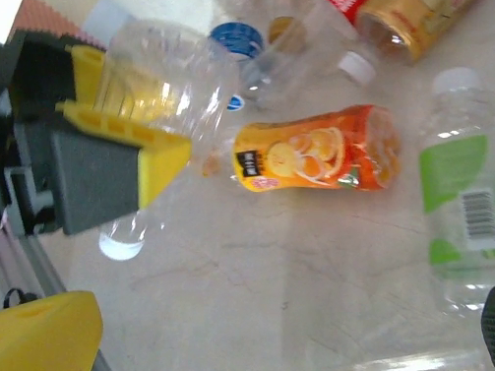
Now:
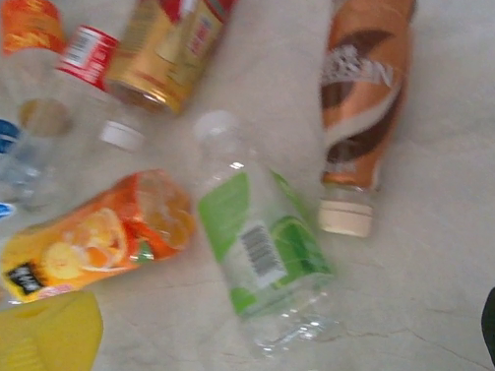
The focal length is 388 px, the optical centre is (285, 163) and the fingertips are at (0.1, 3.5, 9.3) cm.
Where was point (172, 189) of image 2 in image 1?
[391, 130]
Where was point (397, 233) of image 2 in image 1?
out of view
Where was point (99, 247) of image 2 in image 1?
[317, 159]
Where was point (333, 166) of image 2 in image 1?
out of view
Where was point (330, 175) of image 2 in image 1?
out of view
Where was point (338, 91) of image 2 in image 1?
out of view
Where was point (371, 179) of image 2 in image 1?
out of view
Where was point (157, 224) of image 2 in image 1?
[373, 157]
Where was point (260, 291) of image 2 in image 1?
[467, 253]
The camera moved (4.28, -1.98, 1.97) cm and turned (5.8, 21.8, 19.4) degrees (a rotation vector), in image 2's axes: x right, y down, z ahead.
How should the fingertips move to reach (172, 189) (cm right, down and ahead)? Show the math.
In image 1: (391, 130)
Lens distortion: small
With the camera's turn undone = (391, 130) rotated by (-5.8, -21.8, -19.4) degrees = (233, 162)
Parallax in x = 233 - 172 = 61 px
Pixels from centre = 233 - 285 = -52 px
Depth = (focal length * move right - pixels from centre * move ahead) / parallax = (388 * 4.28 - (-52) * 1.97) / 61 = (1660.64 - (-102.44)) / 61 = 1763.08 / 61 = 28.9 cm
Right of the camera = (x - centre x) * depth / focal length = (172 - 285) * 28.9 / 388 = -8.4 cm
Down from the camera = (y - centre y) * depth / focal length = (189 - 163) * 28.9 / 388 = 1.9 cm
Offset = (right, down, depth) - fingertips = (-8.4, 1.9, 28.9) - (0.1, 3.5, 9.3) = (-8.5, -1.6, 19.6) cm
Is that point where the fingertips would close? no
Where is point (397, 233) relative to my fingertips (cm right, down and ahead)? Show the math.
In image 1: out of view, so can't triangulate
Depth by eye ~ 24.3 cm
Right of the camera = (x - centre x) * depth / focal length = (397 - 285) * 24.3 / 388 = 7.0 cm
Down from the camera = (y - centre y) * depth / focal length = (233 - 163) * 24.3 / 388 = 4.4 cm
Offset = (right, down, depth) - fingertips = (7.0, 4.4, 24.3) - (0.1, 3.5, 9.3) = (6.9, 0.9, 15.0) cm
Is that point where the fingertips would close? no
